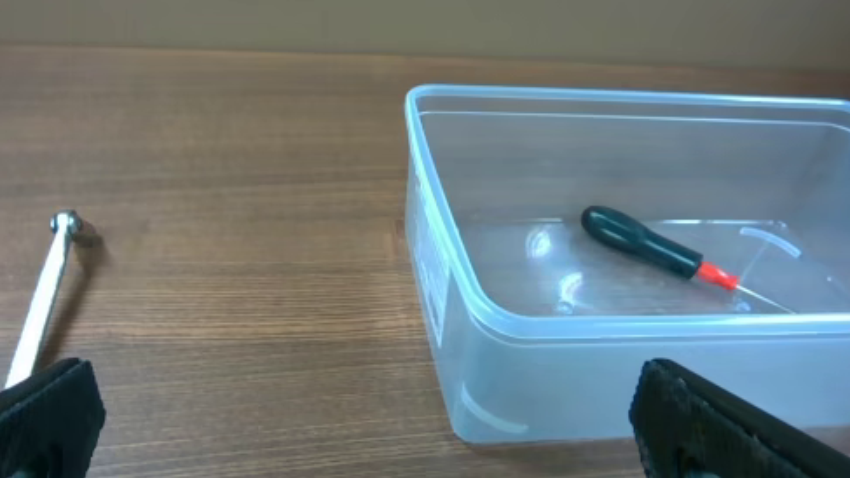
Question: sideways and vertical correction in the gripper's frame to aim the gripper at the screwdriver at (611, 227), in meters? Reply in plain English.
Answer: The alignment correction needed for the screwdriver at (611, 227) in the tool frame is 0.158 m to the right and 0.116 m down.

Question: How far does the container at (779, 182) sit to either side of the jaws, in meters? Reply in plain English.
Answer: The left-right offset of the container at (779, 182) with respect to the end effector is 0.285 m to the right.

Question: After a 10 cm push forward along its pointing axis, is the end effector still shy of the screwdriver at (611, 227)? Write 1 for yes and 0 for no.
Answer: 1

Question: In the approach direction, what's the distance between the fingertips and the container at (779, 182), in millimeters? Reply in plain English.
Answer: For the fingertips to be even with the container at (779, 182), the arm must advance 284 mm.

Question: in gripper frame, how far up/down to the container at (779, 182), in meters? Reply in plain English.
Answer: The up/down move of the end effector in its own frame that lines it up with the container at (779, 182) is 0.098 m down.

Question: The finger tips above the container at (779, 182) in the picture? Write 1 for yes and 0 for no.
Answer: 0.

